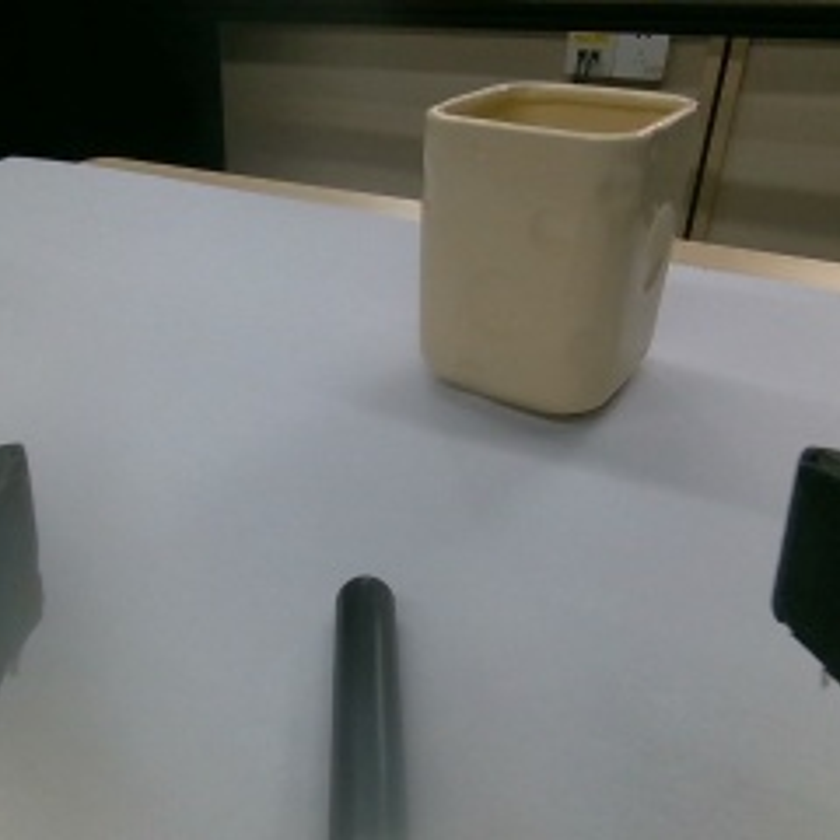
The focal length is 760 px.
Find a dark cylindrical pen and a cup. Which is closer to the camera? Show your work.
Dark cylindrical pen: pixel (369, 799), depth ≈ 15.7 cm
Cup: pixel (554, 159), depth ≈ 24.3 cm
Compare the depths: 15.7 < 24.3
Closer: dark cylindrical pen
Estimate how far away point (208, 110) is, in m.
1.409
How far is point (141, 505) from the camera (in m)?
0.262
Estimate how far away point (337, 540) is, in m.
0.244
